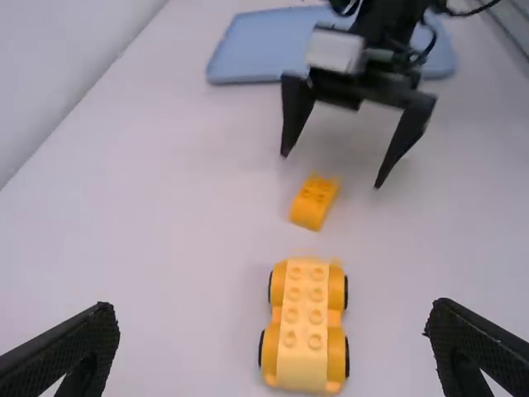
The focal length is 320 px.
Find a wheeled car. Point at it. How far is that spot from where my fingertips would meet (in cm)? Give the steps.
Where the fingertips would meet: pixel (273, 318), depth ~ 9.5 cm
Wheeled car: pixel (303, 327), depth ~ 21.1 cm
Forward = object depth - fingertip depth = 21.1 - 9.5 = 11.6 cm
Right of the fingertips ~ 2.1 cm
Down from the fingertips ~ 4.8 cm
Straight-line distance = sqrt(forward**2 + right**2 + down**2) = sqrt(11.6**2 + 2.1**2 + 4.8**2) = 12.7 cm
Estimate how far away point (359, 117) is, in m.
0.415
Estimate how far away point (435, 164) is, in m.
0.349
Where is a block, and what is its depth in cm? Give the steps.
Position in the image: (314, 201)
Edges: (298, 191), (330, 208)
Span in the image = sqrt((330 - 298)**2 + (208 - 191)**2) = 36 px
Actual span ~ 3.4 cm
Distance from the camera = focal length * actual span / span in the image = 320 * 3.4 / 36 = 30.2 cm
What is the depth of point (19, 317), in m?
0.282
